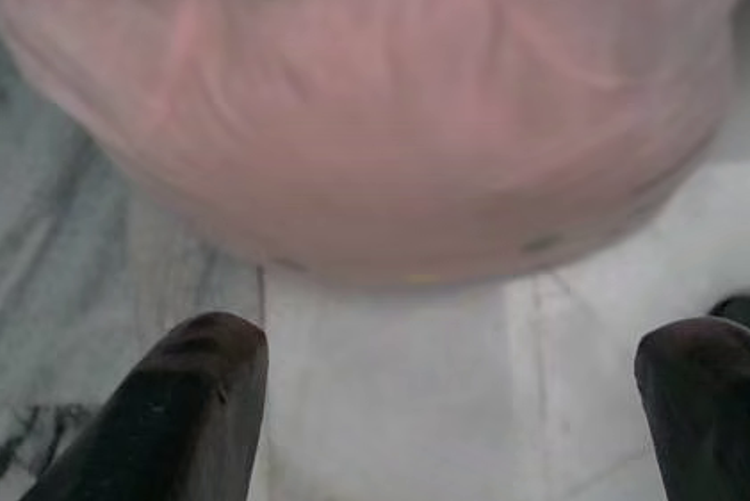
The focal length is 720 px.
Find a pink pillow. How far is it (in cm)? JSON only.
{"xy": [399, 70], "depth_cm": 36.0}
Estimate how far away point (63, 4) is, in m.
0.373
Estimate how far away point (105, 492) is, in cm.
6.0
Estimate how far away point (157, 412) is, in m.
0.069
